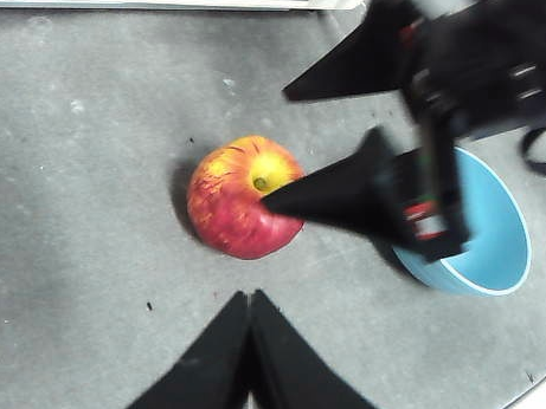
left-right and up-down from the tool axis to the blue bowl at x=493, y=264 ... 189 mm right, then 142 mm down
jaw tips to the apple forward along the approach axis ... 189 mm
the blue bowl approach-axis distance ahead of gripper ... 267 mm
